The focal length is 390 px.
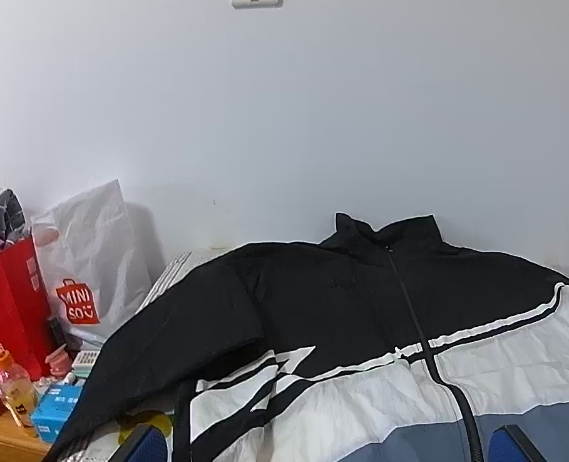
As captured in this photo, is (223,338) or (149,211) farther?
(149,211)

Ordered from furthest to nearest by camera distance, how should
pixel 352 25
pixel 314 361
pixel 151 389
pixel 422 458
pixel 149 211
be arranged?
pixel 149 211, pixel 352 25, pixel 314 361, pixel 151 389, pixel 422 458

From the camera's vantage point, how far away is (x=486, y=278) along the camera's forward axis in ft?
1.786

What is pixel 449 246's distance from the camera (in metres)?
0.655

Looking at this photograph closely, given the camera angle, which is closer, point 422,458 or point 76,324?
point 422,458

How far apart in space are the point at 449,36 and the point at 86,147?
0.694m

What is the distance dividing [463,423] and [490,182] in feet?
1.737

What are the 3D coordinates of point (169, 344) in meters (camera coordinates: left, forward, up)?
(0.121, 0.373, -0.113)

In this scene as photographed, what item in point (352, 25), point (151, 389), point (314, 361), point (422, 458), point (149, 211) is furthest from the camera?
point (149, 211)

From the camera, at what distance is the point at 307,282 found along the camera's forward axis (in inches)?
22.20

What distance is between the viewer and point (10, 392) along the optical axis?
44.7cm

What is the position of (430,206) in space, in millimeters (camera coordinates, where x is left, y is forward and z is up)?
(-272, 690, 54)

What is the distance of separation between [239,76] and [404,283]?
451 millimetres

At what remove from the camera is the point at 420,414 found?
28.5 cm

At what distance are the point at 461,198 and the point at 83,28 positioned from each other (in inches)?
32.03

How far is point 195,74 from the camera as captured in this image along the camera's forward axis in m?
0.644

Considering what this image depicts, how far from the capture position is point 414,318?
45.5cm

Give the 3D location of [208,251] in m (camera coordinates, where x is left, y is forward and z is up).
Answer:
(0.148, 0.740, -0.036)

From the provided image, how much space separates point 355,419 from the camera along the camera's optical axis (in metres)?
0.287

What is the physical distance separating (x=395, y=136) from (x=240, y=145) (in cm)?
27.5

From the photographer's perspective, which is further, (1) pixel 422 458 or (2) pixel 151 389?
(2) pixel 151 389

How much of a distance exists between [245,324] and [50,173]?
1.955 ft

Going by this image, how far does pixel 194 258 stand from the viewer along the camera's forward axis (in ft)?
2.341
